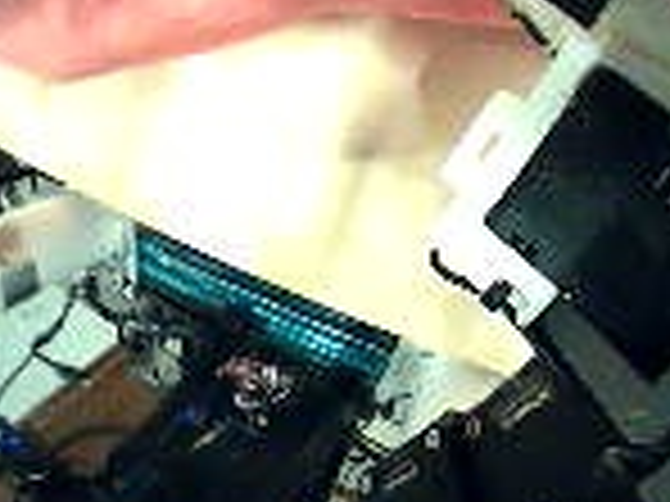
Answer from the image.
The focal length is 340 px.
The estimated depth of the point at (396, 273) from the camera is 23 cm.
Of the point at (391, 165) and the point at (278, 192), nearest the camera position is the point at (391, 165).
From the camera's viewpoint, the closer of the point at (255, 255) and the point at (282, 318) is the point at (255, 255).
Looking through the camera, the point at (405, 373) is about 31 cm away.
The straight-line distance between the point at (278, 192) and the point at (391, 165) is 8 cm.
